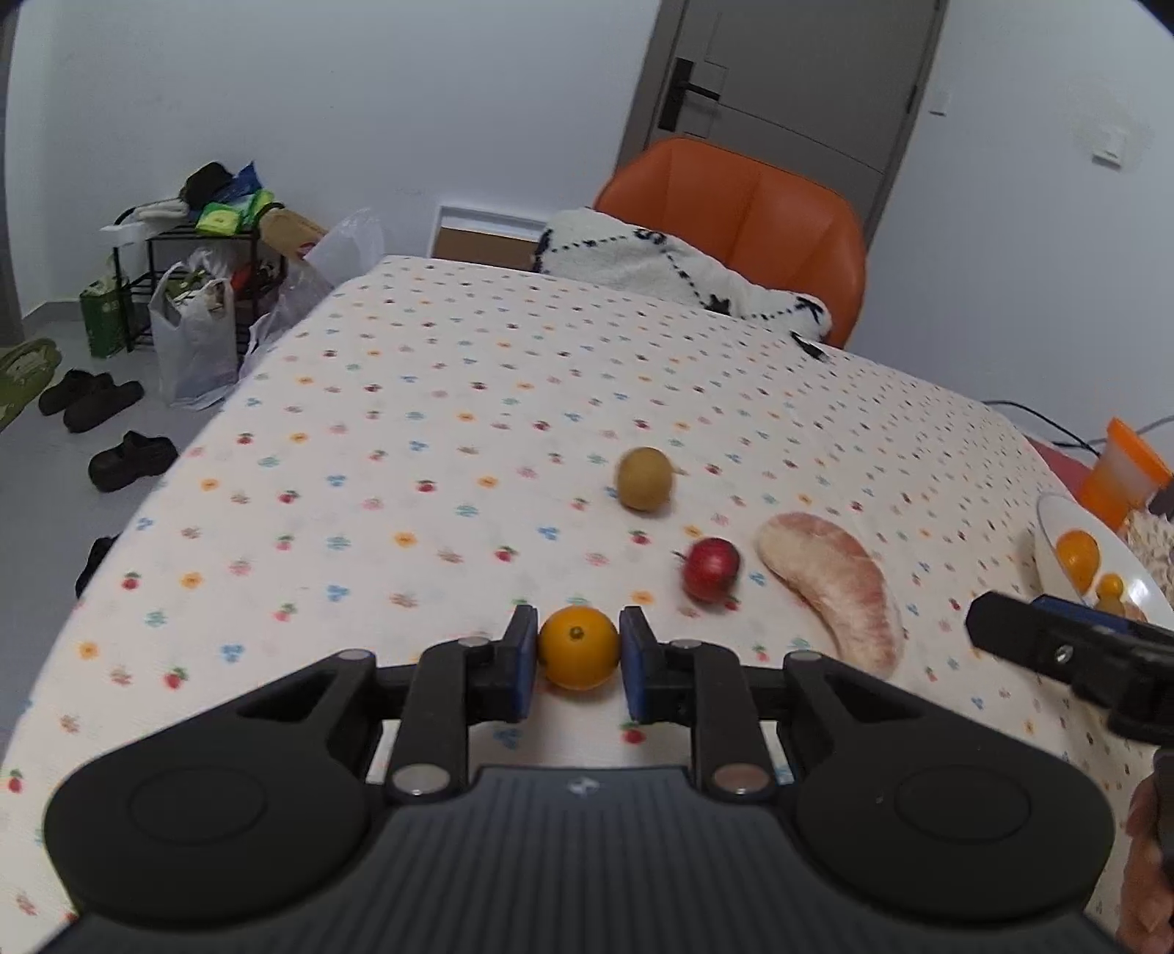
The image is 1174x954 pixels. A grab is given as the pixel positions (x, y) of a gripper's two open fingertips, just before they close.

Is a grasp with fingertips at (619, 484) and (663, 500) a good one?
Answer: No

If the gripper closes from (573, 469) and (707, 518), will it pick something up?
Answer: Yes

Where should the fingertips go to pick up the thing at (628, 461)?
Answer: [[590, 472], [692, 511]]

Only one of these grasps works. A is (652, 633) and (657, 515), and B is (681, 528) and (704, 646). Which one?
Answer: B

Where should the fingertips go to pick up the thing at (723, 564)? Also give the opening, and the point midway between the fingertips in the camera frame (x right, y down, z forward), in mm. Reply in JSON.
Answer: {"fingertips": [[624, 556], [776, 603]], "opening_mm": 62, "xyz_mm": [45, 34, 200]}

